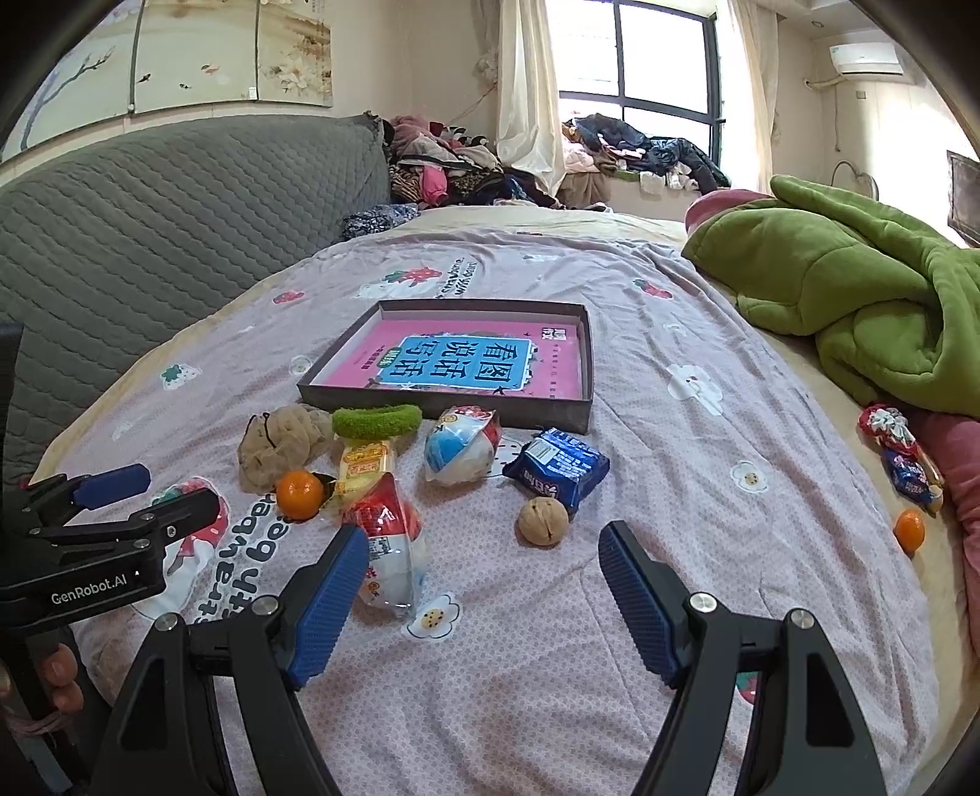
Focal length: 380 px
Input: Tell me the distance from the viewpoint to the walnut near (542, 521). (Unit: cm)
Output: 23.1 centimeters
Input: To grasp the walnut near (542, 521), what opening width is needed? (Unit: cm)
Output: 3.4 centimeters
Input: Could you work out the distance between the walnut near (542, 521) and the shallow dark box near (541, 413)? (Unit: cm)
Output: 12.2 centimeters
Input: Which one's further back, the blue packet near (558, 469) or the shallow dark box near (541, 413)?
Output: The shallow dark box
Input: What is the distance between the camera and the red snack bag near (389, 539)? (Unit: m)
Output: 0.182 meters
